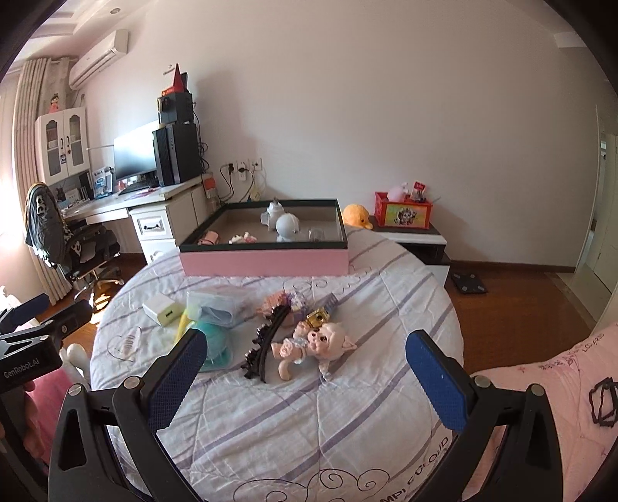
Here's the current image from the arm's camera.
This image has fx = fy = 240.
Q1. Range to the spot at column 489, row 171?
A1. 1.24m

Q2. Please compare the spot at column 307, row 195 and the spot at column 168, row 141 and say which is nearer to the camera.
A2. The spot at column 168, row 141

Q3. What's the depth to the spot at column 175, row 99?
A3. 0.99m

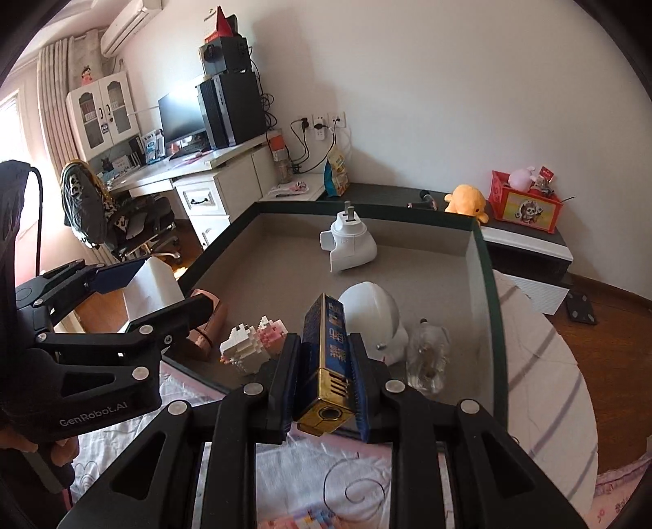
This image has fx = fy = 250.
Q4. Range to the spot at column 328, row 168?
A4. 1.06m

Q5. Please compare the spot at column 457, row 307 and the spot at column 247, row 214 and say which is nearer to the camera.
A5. The spot at column 457, row 307

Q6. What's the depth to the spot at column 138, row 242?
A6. 1.38m

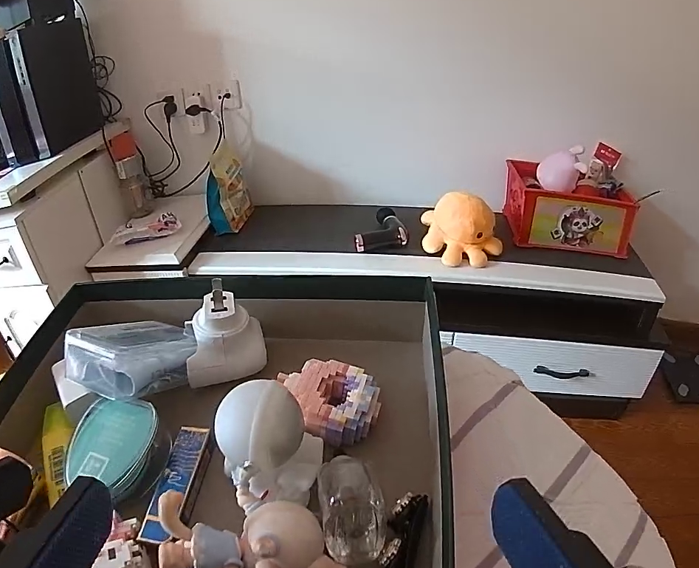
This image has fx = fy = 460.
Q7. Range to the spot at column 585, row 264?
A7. 1.03m

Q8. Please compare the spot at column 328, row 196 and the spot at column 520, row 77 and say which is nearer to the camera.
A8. The spot at column 520, row 77

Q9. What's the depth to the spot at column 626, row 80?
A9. 1.01m

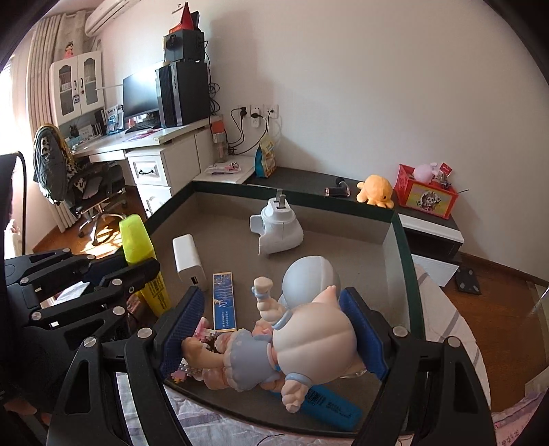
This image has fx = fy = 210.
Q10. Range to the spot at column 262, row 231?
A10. 0.26m

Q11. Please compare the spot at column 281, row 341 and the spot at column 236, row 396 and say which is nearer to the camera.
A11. The spot at column 281, row 341

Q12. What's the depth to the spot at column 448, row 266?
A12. 0.81m

